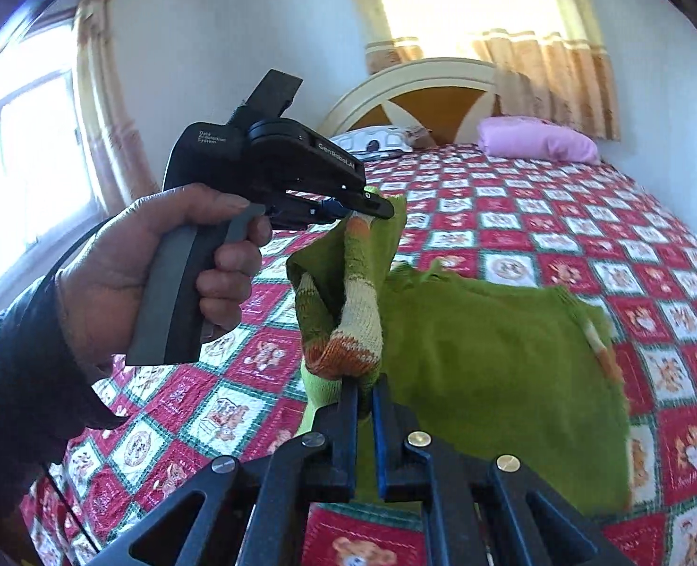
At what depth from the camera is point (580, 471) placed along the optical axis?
11.4 centimetres

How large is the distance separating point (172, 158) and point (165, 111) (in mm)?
1902

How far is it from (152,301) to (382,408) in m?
0.115

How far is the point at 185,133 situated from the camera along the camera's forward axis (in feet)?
0.383

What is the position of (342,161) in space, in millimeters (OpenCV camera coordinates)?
(-4, -72, 161)

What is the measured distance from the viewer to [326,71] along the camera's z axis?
1.521 m

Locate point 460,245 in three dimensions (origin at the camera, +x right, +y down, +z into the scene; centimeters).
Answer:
(18.4, -6.5, 45.4)

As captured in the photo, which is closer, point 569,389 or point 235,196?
point 235,196

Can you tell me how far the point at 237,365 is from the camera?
0.330 metres

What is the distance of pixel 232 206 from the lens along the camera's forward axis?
133 millimetres

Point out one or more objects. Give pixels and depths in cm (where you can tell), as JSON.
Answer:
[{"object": "headboard", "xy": [420, 83], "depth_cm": 133.4}, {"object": "red-and-white checked quilt", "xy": [571, 227], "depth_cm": 43.2}, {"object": "dark sleeve", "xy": [23, 383]}]

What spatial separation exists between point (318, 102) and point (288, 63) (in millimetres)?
408

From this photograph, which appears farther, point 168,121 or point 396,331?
point 168,121

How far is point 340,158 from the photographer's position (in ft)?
0.526

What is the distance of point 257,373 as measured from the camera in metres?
0.311

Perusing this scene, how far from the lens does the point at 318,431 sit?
8.1cm

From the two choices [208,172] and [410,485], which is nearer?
[410,485]

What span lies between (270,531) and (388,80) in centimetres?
184.6
